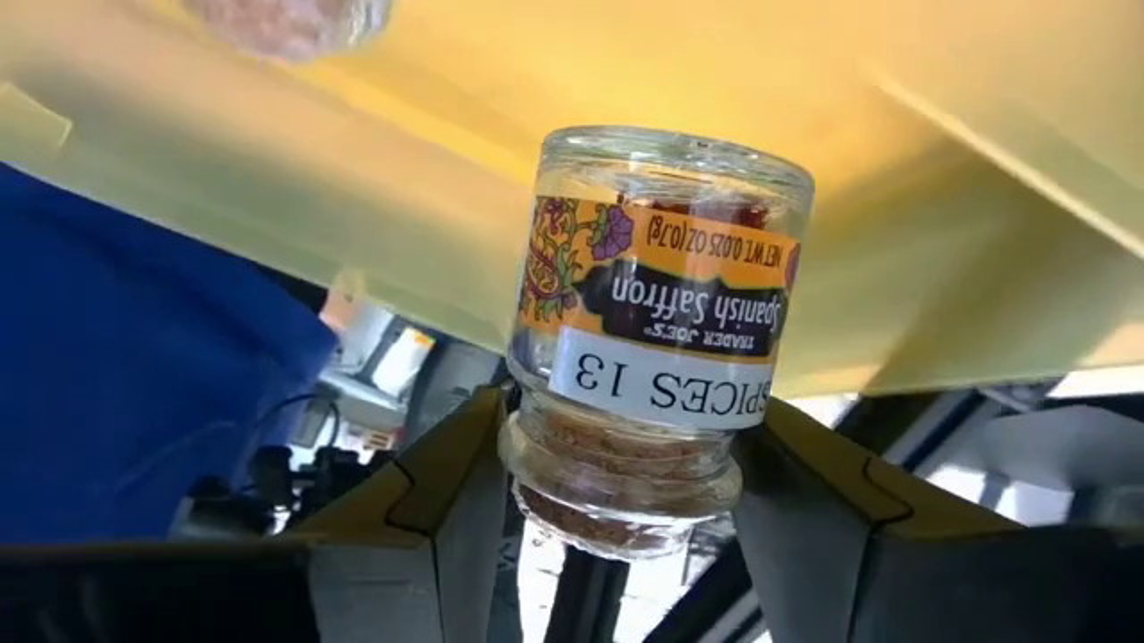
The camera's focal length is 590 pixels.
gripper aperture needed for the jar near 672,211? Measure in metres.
Roughly 0.038m.
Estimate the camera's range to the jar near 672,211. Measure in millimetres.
It's about 74mm away.
